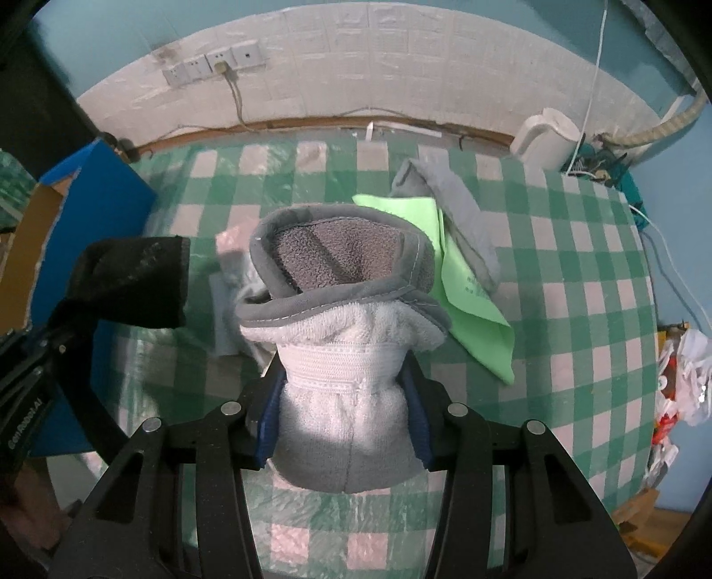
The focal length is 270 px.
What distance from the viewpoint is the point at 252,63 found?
537 mm

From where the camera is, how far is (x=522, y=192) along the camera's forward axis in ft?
0.753

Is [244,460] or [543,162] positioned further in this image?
[543,162]

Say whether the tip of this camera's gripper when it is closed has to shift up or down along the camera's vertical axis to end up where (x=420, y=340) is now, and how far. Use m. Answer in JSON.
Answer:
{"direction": "up", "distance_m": 0.018}

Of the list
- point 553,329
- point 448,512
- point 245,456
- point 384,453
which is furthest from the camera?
point 553,329

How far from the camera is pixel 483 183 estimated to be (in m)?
0.232

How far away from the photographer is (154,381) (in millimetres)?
187

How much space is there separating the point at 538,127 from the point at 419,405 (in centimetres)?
70.2

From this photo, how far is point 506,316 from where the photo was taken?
21.0 cm

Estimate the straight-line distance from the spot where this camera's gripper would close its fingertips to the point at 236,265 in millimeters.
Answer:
126

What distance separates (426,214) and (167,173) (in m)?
0.298

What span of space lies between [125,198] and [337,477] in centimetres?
31.2

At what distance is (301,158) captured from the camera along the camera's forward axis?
245 millimetres

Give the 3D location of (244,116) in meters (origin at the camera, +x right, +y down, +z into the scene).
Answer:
(-0.330, -0.566, 0.733)

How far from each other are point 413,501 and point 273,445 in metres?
0.160

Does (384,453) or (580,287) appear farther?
(580,287)

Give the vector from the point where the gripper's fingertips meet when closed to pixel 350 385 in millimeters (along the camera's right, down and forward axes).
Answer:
(1, -4, -41)

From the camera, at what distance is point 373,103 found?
2.201 feet

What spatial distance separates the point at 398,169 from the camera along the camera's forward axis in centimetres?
23.9

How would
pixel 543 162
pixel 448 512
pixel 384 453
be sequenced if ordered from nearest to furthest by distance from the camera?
pixel 448 512
pixel 384 453
pixel 543 162

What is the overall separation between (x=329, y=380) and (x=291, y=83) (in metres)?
0.824

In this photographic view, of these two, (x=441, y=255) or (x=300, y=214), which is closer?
(x=300, y=214)

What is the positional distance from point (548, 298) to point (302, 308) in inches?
9.51

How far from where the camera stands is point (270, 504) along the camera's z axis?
0.162 metres

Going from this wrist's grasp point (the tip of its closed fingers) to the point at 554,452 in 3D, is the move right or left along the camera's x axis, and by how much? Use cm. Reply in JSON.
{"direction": "right", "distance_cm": 5.7}

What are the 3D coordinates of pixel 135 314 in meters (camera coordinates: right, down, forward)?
(-0.129, 0.016, 0.133)

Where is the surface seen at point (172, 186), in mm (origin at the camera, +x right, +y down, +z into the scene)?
(-192, -114, 249)
